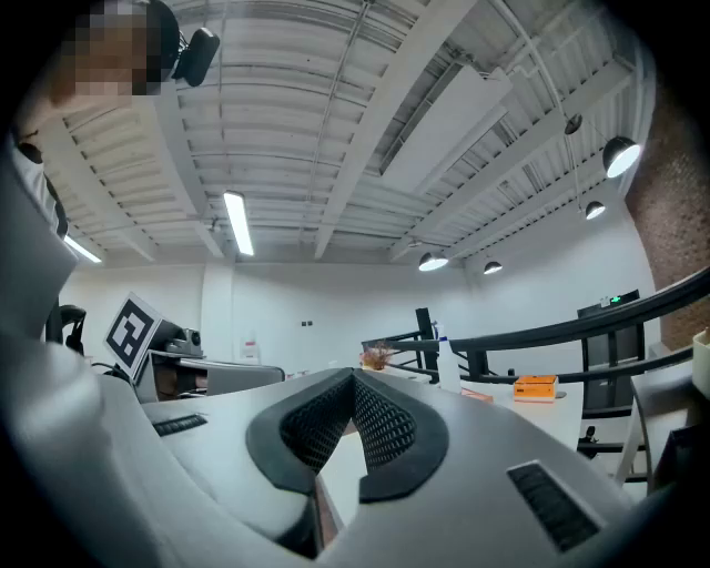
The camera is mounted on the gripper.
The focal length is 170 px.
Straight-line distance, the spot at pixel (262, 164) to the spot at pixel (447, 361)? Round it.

Approx. 12 feet.

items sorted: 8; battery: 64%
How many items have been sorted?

8 items

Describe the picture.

A fisheye view past a gripper's dark textured fingers shows a white room with a beamed ceiling, lamps, a table with a few items, and a person with a blurred face at the upper left.

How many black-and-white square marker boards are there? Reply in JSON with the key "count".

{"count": 1}

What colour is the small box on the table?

The small box on the table is orange.

